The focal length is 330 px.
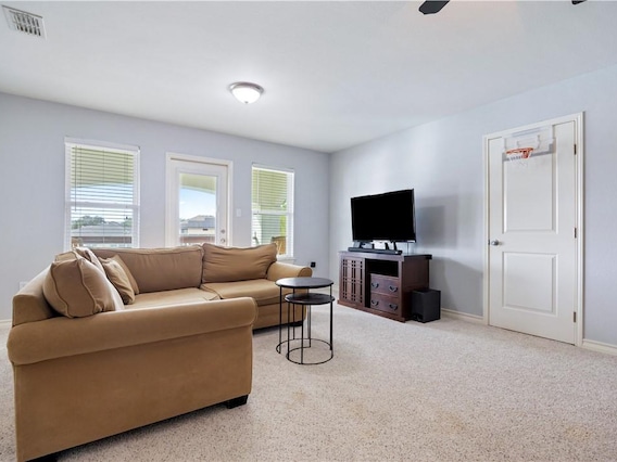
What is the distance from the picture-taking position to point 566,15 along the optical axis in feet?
6.85

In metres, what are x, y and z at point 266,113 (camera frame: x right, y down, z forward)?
(-0.50, -1.43, 3.97)

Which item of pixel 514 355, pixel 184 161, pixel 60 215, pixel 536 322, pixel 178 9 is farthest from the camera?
pixel 184 161

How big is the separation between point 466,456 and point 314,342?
1.67m

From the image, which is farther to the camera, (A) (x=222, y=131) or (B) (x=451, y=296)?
(A) (x=222, y=131)

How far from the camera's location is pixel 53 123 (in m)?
3.72

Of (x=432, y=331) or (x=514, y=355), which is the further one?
(x=432, y=331)

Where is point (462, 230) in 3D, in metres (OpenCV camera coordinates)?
(1.82, -0.01, 3.79)

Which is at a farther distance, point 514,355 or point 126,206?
point 126,206

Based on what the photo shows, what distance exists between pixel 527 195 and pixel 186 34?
3.38 metres

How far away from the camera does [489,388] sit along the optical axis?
2.08 metres

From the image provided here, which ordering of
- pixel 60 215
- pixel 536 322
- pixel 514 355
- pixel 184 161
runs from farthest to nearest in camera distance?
pixel 184 161
pixel 60 215
pixel 536 322
pixel 514 355

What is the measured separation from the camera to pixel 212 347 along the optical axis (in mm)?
1788

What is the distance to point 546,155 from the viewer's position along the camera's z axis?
3071mm

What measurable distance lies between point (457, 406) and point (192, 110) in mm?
3897

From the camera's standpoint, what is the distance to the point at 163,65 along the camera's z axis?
2.86 m

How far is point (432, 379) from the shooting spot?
2224 mm

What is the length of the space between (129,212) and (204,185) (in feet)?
3.34

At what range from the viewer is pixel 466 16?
7.04 ft

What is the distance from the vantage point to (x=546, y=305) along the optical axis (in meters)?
3.07

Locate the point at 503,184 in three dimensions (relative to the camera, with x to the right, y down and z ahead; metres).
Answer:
(2.08, -0.49, 3.41)

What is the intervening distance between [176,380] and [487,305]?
10.6ft

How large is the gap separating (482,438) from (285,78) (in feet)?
10.1
